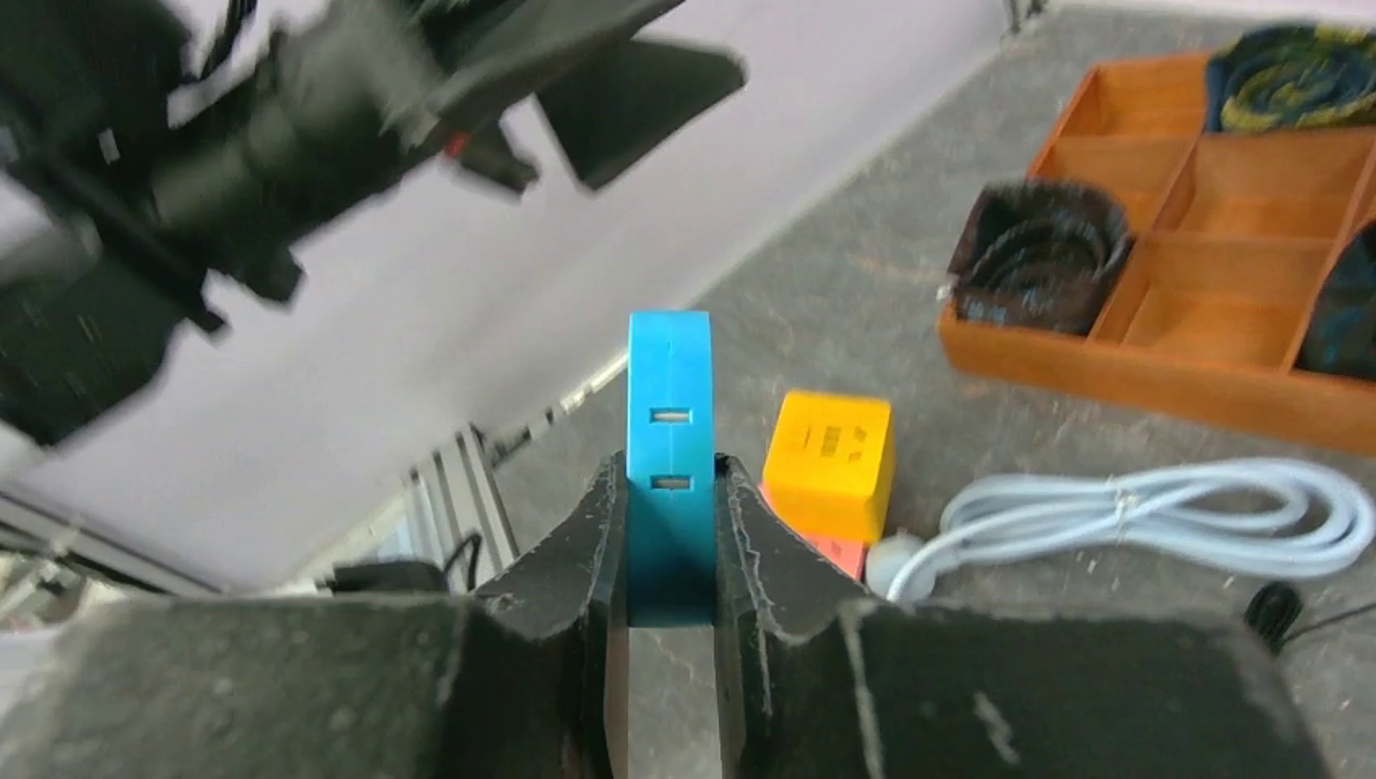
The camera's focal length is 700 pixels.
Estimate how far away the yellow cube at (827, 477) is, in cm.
38.5
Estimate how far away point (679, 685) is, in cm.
42.8
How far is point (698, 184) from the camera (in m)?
0.687
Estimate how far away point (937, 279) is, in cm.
52.8
